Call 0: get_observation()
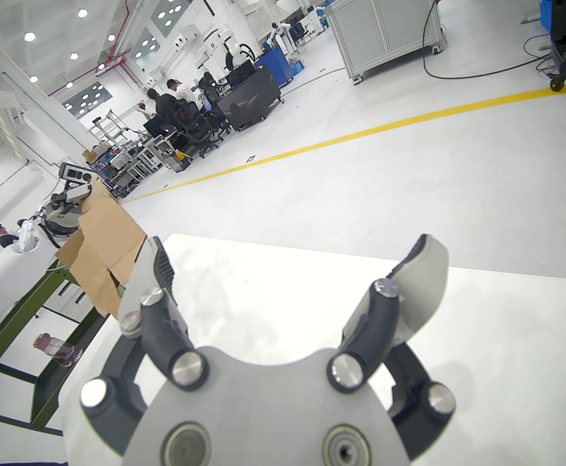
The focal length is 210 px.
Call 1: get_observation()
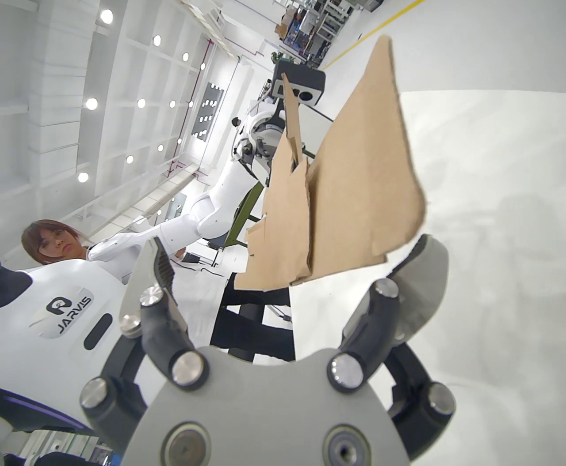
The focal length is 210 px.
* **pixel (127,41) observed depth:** 368.9 centimetres.
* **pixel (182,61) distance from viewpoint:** 523.7 centimetres.
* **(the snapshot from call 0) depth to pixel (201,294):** 47.2 centimetres.
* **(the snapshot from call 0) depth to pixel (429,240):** 8.2 centimetres.
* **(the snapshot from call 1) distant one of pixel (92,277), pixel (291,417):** Pixel (92,277).
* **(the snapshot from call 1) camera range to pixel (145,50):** 413.1 centimetres.
